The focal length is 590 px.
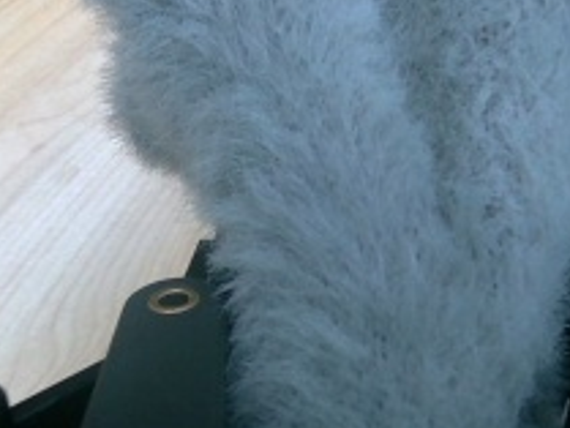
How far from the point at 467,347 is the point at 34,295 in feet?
0.700

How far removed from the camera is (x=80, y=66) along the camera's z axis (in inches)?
11.14

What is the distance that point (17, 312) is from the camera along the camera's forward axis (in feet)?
0.794

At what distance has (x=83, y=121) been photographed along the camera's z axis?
0.274 meters

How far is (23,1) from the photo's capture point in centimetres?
29.1

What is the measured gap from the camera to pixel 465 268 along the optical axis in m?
0.072

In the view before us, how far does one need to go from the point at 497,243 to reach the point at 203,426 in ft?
0.134

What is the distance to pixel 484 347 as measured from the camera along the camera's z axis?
0.231 ft

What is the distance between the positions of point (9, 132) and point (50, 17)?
0.204 ft

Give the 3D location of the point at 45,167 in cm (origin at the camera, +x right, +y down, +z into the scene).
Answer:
(-10.2, -2.0, 26.4)

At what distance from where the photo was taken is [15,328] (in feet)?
0.787

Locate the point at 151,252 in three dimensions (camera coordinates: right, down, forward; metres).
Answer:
(-0.056, 0.016, 0.257)

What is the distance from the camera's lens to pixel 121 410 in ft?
0.195

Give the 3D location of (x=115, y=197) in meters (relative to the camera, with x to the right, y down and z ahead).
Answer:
(-0.072, -0.007, 0.263)

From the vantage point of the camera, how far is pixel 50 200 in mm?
259
